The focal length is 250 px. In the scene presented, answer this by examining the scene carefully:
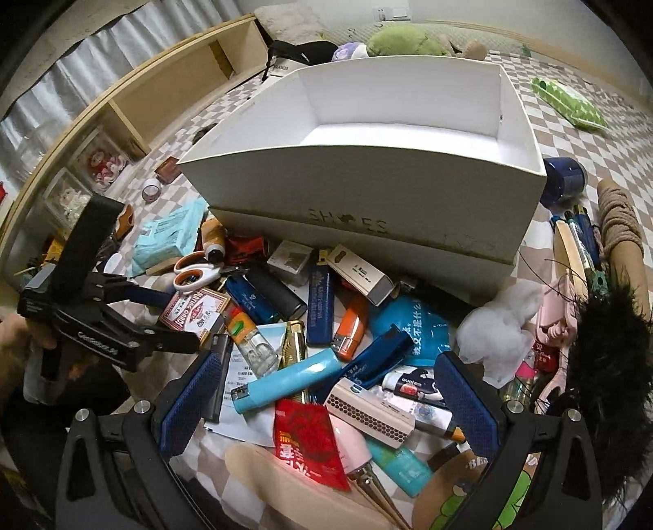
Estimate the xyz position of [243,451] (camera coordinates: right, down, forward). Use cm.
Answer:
(-6.5, 13.0, 15.2)

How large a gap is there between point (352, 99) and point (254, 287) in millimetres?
316

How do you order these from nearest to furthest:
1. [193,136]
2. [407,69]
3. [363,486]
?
[363,486], [407,69], [193,136]

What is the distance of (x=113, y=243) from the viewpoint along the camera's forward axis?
350 mm

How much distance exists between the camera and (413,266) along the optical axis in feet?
0.588

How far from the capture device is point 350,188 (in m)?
0.147

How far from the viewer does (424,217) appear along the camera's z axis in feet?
0.454

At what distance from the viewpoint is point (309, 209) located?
7.27 inches

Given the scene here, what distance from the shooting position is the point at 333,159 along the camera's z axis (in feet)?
0.430

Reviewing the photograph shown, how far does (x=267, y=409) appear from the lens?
162mm

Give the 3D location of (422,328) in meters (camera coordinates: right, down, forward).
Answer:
(0.067, 0.035, 0.169)

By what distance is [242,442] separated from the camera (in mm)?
161

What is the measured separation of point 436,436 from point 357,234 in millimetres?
153

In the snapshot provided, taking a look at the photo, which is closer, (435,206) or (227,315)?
(435,206)

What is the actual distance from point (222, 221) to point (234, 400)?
206 millimetres

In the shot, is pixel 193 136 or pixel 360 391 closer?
pixel 360 391

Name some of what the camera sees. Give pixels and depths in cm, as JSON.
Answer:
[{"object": "light-blue lighter", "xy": [285, 381], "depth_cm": 16.1}, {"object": "red packet", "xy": [305, 440], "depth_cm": 13.6}, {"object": "white shoe box", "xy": [367, 164], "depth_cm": 12.3}, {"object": "matchbox", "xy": [371, 411], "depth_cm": 13.1}]

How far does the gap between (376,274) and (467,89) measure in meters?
0.290
